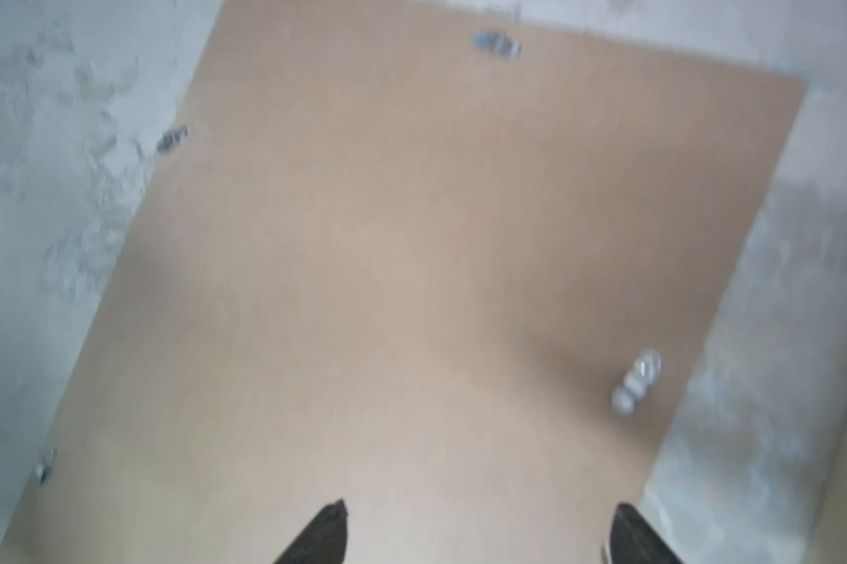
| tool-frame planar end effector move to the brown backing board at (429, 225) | Left 19 mm, up 34 mm |
